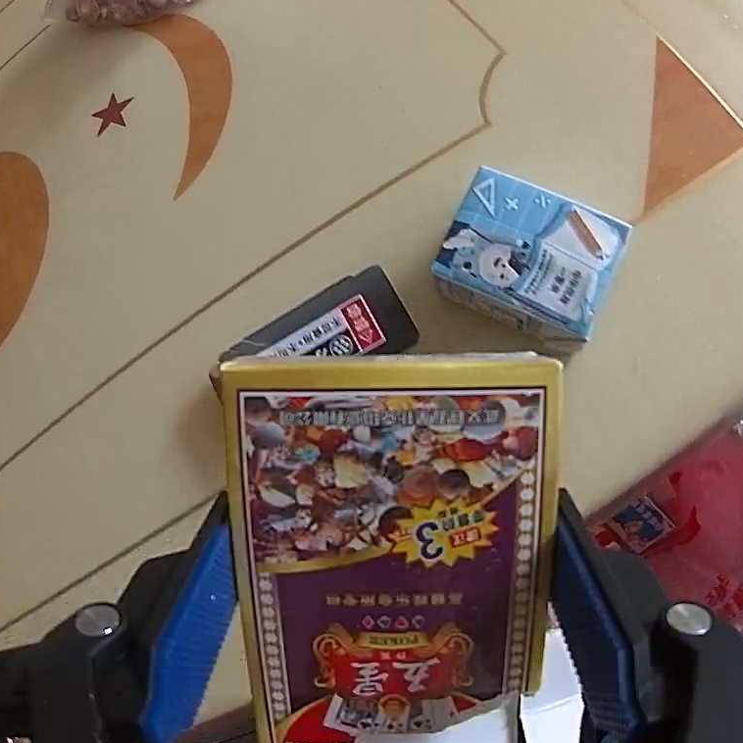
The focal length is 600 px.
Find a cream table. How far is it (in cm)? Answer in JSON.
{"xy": [348, 51], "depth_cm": 36.9}
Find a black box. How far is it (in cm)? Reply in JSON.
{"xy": [338, 324], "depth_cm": 30.8}
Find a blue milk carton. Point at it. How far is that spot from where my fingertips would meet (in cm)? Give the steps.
Where the fingertips would meet: pixel (396, 513), depth ≈ 13.1 cm
Blue milk carton: pixel (528, 269), depth ≈ 28.1 cm
Ahead = object depth − fingertip depth = 28.1 − 13.1 = 15.0 cm
Right of the fingertips ≈ 6.3 cm
Down from the fingertips ≈ -7.6 cm
Straight-line distance = √(ahead² + right² + down²) = √(15.0² + 6.3² + (-7.6)²) = 18.0 cm
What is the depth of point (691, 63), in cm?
33.0
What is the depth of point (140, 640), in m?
0.073
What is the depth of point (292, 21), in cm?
38.2
